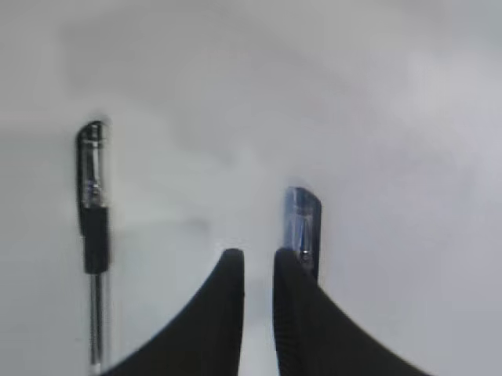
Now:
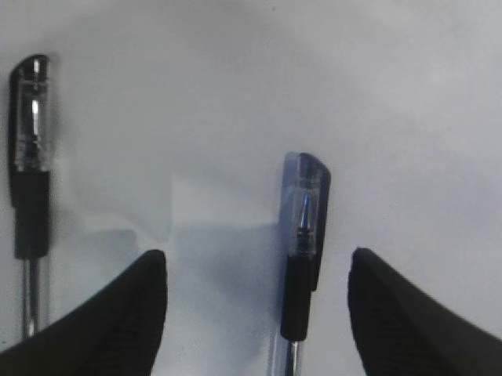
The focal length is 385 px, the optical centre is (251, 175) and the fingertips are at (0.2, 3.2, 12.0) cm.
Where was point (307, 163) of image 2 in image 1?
[301, 195]
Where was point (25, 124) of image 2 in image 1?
[89, 172]
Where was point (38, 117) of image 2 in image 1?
[98, 166]
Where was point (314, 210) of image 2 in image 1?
[309, 233]
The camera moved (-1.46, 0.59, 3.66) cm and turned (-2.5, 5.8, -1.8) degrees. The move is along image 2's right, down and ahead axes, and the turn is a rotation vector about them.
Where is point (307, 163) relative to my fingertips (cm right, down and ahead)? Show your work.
In image 1: (301, 195)
Lens distortion: small
Corrected for the turn = (301, 195) rotated by (2.5, -5.8, 1.8) degrees = (261, 179)
Shift in x = 261 - 307 = -46 px
Pixels from centre = 261 - 251 = 10 px
Depth = (focal length * move right - pixels from centre * move ahead) / shift = (385 * (-1.46) - 10 * 3.66) / (-46) = (-562.1 - 36.6) / (-46) = -598.7 / (-46) = 13.0 cm
Right of the camera = (x - centre x) * depth / focal length = (307 - 251) * 13.0 / 385 = 1.9 cm
Down from the camera = (y - centre y) * depth / focal length = (163 - 175) * 13.0 / 385 = -0.4 cm
Offset = (right, down, depth) - fingertips = (1.9, -0.4, 13.0) - (0.2, 3.2, 12.0) = (1.7, -3.6, 1.0) cm
Between the fingers? no
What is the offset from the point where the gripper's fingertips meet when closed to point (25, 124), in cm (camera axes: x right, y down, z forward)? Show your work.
In image 1: (89, 172)
Lens distortion: small
Corrected for the turn = (89, 172) rotated by (2.5, -5.8, 1.8) degrees = (41, 149)
Shift in y = 149 - 124 = 25 px
Pixels from centre = 149 - 175 = -26 px
Depth = (focal length * move down - pixels from centre * move ahead) / shift = (385 * 0.59 - (-26) * 3.66) / 25 = (227.15 - (-95.16)) / 25 = 322.31 / 25 = 12.9 cm
Right of the camera = (x - centre x) * depth / focal length = (25 - 251) * 12.9 / 385 = -7.6 cm
Down from the camera = (y - centre y) * depth / focal length = (124 - 175) * 12.9 / 385 = -1.7 cm
Offset = (right, down, depth) - fingertips = (-7.6, -1.7, 12.9) - (0.2, 3.2, 12.0) = (-7.8, -4.9, 0.9) cm
Between the fingers? no
